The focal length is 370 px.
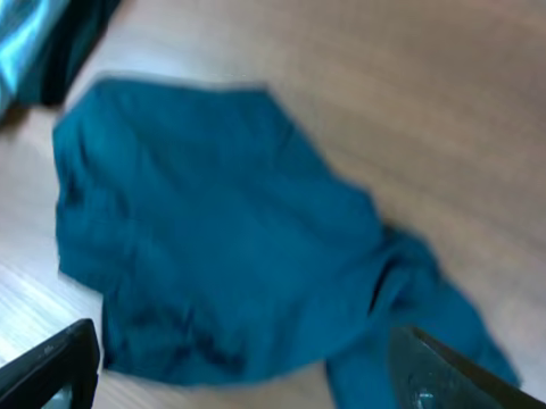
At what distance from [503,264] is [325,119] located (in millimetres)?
225

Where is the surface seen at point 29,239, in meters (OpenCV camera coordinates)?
(-0.287, 0.041, 0.413)

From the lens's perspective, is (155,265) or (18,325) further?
(18,325)

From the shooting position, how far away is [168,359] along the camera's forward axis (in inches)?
14.01

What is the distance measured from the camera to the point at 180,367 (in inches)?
14.01

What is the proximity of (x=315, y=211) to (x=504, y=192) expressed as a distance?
0.634ft

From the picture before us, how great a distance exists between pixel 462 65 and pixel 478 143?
88mm

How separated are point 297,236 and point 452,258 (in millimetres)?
158

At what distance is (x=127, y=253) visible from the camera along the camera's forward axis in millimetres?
356

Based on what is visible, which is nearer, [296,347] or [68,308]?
[296,347]

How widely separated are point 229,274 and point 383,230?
161 millimetres

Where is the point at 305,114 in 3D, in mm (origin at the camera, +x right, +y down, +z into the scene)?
(35, -99, 409)

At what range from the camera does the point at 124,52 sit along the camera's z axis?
443 mm

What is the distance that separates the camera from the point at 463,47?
1.330 ft

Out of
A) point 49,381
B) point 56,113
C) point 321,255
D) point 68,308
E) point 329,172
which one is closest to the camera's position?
point 49,381

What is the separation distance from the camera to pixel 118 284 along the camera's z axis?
0.364 meters

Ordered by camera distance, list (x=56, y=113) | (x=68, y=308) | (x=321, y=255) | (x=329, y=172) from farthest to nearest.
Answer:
(x=56, y=113), (x=68, y=308), (x=329, y=172), (x=321, y=255)

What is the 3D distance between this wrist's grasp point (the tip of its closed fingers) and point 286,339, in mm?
267

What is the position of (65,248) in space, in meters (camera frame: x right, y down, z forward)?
(-0.209, 0.044, 0.358)

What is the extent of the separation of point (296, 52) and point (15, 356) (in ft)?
1.531

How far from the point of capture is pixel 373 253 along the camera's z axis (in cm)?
34.2

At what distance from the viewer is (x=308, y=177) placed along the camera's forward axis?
0.355 m

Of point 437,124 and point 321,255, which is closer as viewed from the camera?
point 321,255

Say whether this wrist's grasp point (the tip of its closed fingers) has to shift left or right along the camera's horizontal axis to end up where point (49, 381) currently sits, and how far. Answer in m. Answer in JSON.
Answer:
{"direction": "left", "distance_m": 0.037}

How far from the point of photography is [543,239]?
367 millimetres

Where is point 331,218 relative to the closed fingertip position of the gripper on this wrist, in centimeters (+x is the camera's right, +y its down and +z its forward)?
(5.9, -2.1, 24.9)

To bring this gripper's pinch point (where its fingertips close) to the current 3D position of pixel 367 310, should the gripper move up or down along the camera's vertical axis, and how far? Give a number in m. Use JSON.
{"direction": "down", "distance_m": 0.060}
